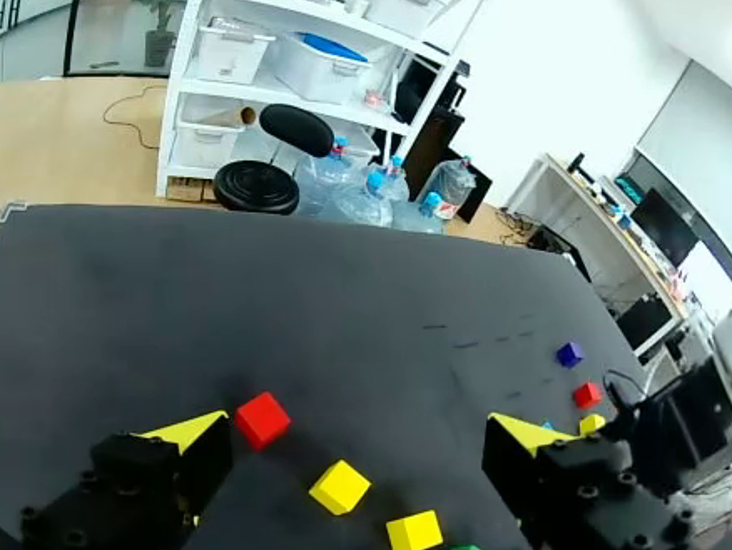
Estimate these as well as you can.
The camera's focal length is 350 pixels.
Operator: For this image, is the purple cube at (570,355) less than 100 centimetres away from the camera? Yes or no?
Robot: Yes.
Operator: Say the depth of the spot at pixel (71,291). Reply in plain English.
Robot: The camera is separated from the spot at pixel (71,291) by 24.8 centimetres.
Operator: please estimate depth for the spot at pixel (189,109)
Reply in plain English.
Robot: The distance from the camera to the spot at pixel (189,109) is 132.3 centimetres.
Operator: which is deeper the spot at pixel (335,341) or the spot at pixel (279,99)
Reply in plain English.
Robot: Between the spot at pixel (335,341) and the spot at pixel (279,99), the more distant from the lens is the spot at pixel (279,99).
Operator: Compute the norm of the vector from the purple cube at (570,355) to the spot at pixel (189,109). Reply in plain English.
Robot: A straight line from the purple cube at (570,355) to the spot at pixel (189,109) would be 165.4 centimetres long.
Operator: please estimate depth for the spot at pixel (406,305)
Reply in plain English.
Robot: The spot at pixel (406,305) lies at roughly 43.7 centimetres from the camera.
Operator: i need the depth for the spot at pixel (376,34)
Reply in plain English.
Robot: In camera coordinates, the spot at pixel (376,34) has a depth of 121.6 centimetres.
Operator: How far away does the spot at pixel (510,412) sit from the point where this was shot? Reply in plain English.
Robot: The range from the camera to the spot at pixel (510,412) is 38.4 centimetres.
